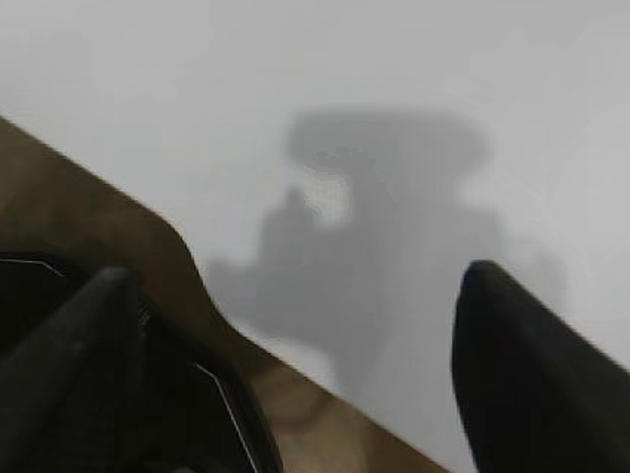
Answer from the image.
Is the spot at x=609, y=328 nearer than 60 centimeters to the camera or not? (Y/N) Y
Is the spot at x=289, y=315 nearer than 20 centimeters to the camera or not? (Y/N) N
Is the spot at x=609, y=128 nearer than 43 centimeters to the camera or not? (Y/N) Y
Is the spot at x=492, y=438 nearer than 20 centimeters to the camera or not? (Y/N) Y
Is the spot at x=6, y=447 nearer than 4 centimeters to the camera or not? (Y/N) N
